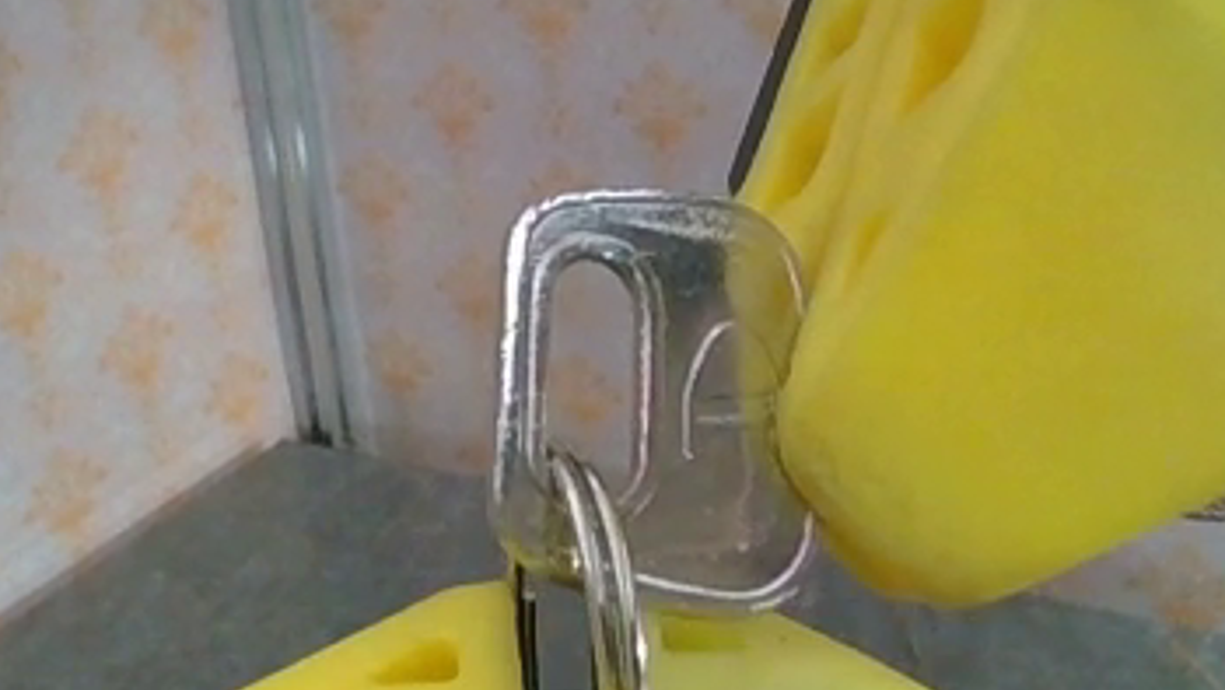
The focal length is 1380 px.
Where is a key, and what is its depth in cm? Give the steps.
Location: (705, 506)
Opposite edges: (652, 194), (652, 604)
Span in the image = 604 - 194 = 410 px
True span ~ 2.4 cm
Depth = focal length * true span / span in the image = 1380 * 2.4 / 410 = 8.1 cm
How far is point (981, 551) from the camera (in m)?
0.078
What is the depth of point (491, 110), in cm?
84.8
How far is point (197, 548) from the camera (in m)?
0.794
